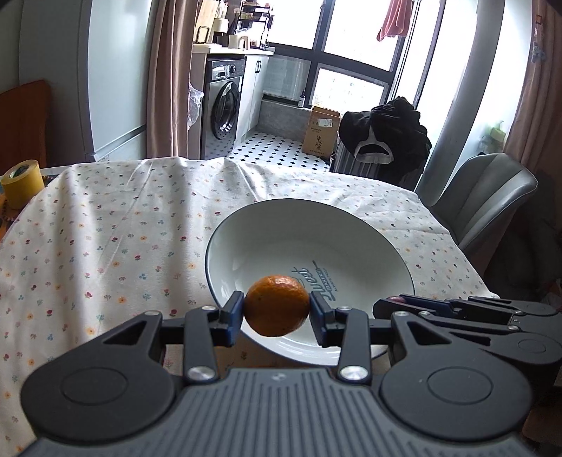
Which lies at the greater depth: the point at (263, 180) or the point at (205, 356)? The point at (263, 180).
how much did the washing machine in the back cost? i can't tell its price from the photo.
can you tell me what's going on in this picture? a black gripper is reaching over a cloth-covered table, with a round orange fruit between its fingers and a round white dish behind it.
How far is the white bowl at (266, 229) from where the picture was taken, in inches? Roughly 11 inches.
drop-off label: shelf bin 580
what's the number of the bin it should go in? bin 580
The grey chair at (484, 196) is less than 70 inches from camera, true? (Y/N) Y.
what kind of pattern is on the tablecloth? small scattered floral print
